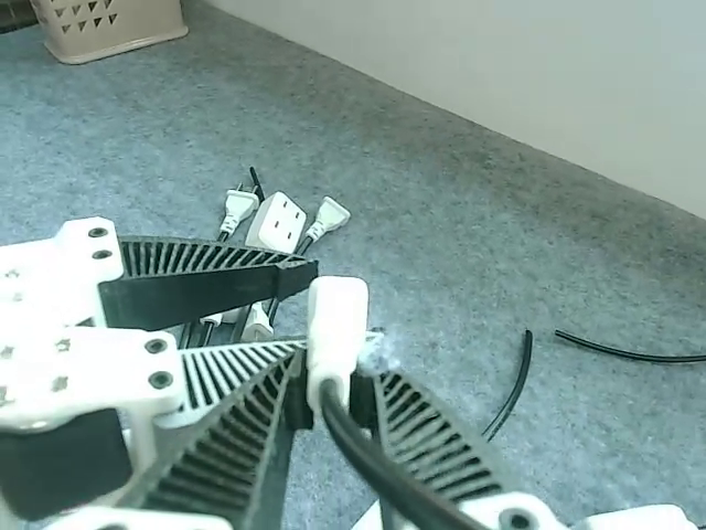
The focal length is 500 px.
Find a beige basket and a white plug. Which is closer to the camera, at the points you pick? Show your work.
Beige basket: at (111, 22), depth ≈ 48.3 cm
White plug: at (337, 320), depth ≈ 12.2 cm
Comparison: 12.2 < 48.3
Closer: white plug
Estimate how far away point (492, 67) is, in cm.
46.5
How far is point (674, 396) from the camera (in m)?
0.293
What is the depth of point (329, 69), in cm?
50.9
